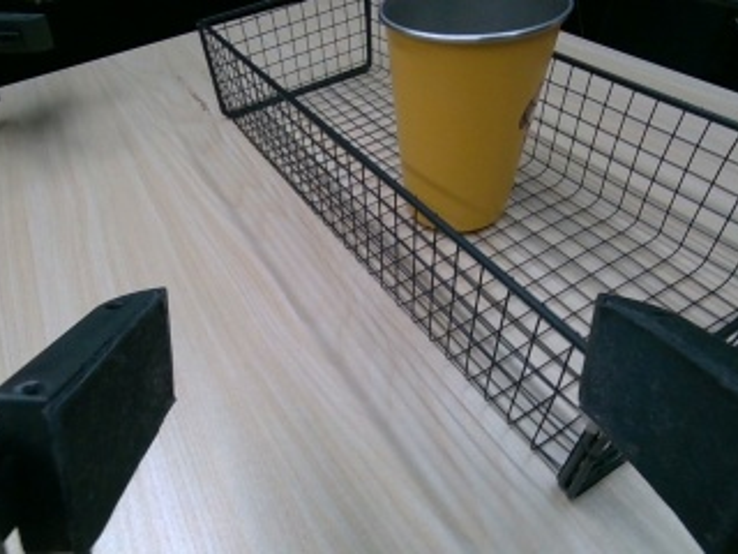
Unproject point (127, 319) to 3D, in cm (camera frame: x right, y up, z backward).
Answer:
(-3.8, -0.7, -7.6)

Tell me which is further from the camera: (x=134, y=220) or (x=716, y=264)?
(x=134, y=220)

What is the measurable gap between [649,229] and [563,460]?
15.5 centimetres

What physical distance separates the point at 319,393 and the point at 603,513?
118mm

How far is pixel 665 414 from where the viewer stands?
0.261 feet

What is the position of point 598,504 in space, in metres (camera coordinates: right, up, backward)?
(0.083, -0.083, -0.190)

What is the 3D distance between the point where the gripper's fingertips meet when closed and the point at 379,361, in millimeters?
128

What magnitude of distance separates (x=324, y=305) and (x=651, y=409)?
19.3 cm

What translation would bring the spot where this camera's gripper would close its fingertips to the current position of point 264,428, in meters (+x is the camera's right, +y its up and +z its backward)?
(-0.045, -0.059, -0.102)

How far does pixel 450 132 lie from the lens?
0.789 feet

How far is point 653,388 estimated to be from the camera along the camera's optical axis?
0.082 m

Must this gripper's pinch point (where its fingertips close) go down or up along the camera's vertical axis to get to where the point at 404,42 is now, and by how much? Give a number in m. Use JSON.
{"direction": "up", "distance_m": 0.109}

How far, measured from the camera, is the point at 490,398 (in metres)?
0.219

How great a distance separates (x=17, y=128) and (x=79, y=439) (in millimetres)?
484

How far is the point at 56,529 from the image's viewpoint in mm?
59

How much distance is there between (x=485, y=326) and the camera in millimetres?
246

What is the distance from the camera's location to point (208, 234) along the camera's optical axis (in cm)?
30.8

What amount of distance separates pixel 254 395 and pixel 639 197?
0.818ft

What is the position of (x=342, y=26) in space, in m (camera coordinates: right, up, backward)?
(-0.030, 0.274, -0.546)

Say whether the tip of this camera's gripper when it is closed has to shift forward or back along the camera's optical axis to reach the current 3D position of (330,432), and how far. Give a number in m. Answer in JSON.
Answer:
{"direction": "forward", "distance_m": 0.100}

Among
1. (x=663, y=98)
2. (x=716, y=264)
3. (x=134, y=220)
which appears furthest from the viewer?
(x=134, y=220)

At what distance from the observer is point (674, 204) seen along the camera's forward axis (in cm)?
30.6

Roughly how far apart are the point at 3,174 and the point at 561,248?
16.02 inches

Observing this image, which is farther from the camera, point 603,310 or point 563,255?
point 563,255

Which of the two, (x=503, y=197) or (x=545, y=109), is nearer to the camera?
(x=503, y=197)

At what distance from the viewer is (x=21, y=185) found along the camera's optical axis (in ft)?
1.173

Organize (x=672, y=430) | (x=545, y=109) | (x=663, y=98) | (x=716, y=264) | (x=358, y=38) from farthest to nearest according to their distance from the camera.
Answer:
(x=358, y=38) → (x=545, y=109) → (x=716, y=264) → (x=663, y=98) → (x=672, y=430)
